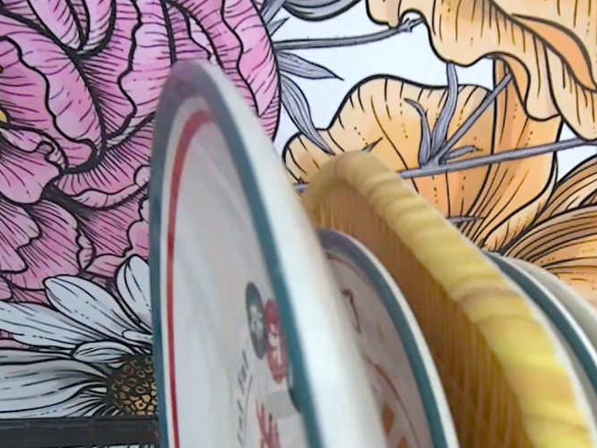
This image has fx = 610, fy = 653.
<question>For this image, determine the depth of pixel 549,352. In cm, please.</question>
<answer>9.5 cm</answer>
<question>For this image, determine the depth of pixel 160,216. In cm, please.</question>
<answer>19.1 cm</answer>
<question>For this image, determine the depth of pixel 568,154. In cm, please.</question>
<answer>35.6 cm</answer>
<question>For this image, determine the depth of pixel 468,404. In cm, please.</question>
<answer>10.6 cm</answer>
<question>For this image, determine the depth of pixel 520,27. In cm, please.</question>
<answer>32.5 cm</answer>
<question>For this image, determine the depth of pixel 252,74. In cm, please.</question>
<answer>34.2 cm</answer>
